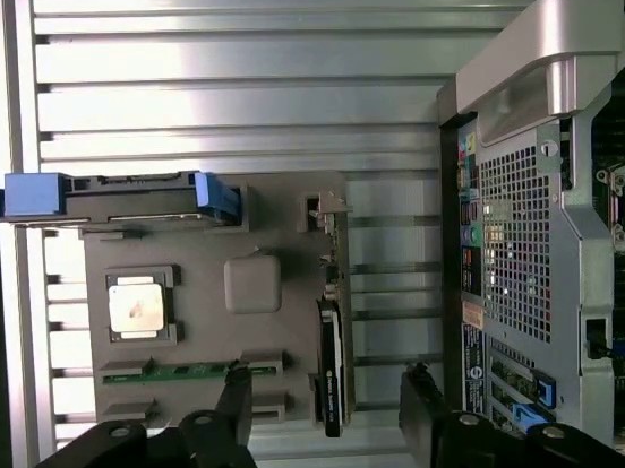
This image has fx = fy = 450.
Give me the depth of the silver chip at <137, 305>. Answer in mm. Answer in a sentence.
It's about 350 mm away.
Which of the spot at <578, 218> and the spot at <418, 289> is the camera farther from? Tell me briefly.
The spot at <418, 289>.
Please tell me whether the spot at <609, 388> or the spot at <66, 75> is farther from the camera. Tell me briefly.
the spot at <66, 75>
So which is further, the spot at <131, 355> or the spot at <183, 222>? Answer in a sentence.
I'd go with the spot at <131, 355>.
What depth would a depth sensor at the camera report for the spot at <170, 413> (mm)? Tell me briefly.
367 mm from the camera.
